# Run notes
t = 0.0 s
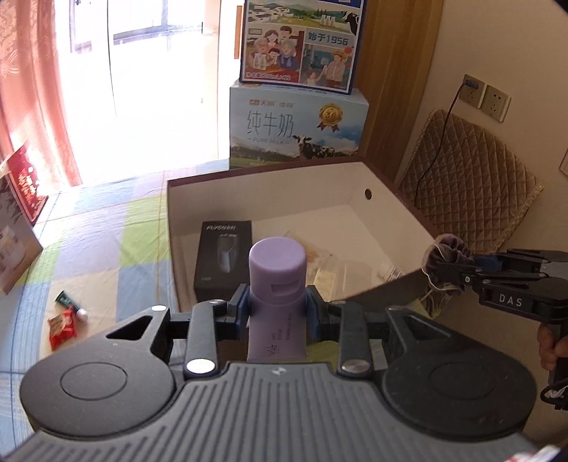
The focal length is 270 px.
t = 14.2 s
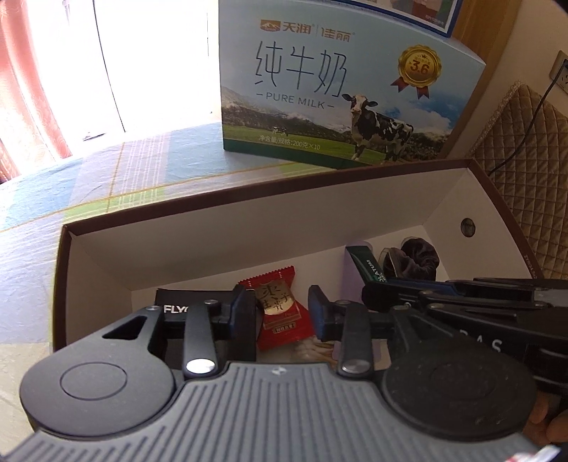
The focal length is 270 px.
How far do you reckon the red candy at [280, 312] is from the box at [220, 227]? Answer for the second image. Approx. 8.1 cm.
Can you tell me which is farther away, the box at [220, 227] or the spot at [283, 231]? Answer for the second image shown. The spot at [283, 231].
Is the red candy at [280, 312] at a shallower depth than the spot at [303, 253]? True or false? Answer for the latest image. True.
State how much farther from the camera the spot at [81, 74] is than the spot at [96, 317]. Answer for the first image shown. Approx. 64.5 cm.
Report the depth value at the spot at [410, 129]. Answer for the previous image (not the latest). Approx. 81.5 cm.
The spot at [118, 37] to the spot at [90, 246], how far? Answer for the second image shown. Approx. 131.7 cm.
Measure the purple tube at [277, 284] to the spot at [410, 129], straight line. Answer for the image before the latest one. Approx. 92.1 cm.
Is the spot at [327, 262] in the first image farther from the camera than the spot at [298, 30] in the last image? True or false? True.
